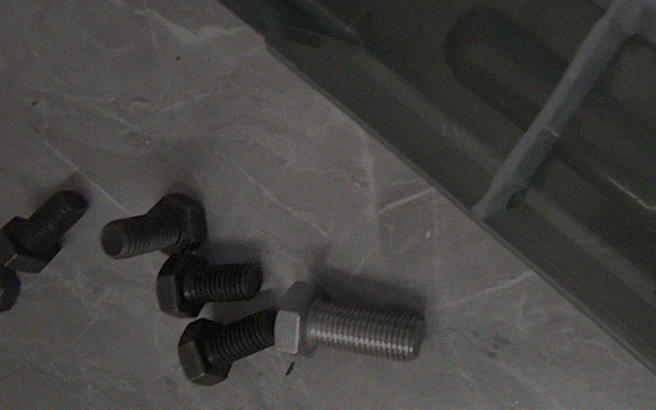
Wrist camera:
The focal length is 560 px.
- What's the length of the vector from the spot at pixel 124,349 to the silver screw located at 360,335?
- 13 centimeters
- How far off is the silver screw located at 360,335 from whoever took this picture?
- 20 centimeters
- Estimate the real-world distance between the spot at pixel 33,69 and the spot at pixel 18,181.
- 5 centimeters
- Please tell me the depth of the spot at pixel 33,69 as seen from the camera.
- 29 centimeters
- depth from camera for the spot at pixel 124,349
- 29 centimeters
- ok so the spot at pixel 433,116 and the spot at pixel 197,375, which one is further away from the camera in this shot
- the spot at pixel 197,375
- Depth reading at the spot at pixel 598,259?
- 17 centimeters
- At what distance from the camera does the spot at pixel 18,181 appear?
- 31 centimeters
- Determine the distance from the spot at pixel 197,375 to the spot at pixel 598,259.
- 15 centimeters
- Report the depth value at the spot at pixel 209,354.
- 24 centimeters
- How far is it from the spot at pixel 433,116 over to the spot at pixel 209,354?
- 12 centimeters
